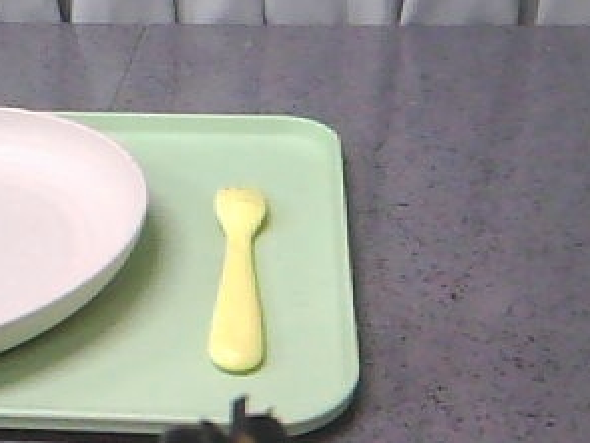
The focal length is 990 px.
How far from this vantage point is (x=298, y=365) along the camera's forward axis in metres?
0.392

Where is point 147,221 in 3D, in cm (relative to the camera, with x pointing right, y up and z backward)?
(-7.4, 0.0, -49.0)

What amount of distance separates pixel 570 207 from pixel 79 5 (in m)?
0.428

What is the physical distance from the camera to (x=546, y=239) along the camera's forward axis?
1.600ft

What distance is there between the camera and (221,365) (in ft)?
1.269

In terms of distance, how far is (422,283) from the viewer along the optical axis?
0.452 metres

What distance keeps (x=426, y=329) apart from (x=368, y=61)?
0.315 meters

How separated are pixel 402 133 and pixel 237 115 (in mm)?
98

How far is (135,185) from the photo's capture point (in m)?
0.463

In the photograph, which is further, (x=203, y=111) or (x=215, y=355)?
(x=203, y=111)

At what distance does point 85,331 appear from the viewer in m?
0.408

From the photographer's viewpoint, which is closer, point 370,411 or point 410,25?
point 370,411

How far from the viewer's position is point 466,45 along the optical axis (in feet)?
2.378

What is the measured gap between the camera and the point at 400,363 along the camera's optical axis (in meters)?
0.401

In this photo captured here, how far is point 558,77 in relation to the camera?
2.206ft

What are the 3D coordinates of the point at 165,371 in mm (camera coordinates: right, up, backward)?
(-51, -59, -387)

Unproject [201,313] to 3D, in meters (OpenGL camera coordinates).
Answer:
(-0.040, -0.040, -0.423)

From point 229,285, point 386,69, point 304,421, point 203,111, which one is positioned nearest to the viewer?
point 304,421

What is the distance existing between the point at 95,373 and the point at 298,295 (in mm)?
99

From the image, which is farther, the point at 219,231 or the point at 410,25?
the point at 410,25

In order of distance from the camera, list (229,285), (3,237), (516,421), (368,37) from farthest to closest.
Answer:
1. (368,37)
2. (3,237)
3. (229,285)
4. (516,421)

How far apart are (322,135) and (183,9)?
25.7 cm

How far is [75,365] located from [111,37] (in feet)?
1.302
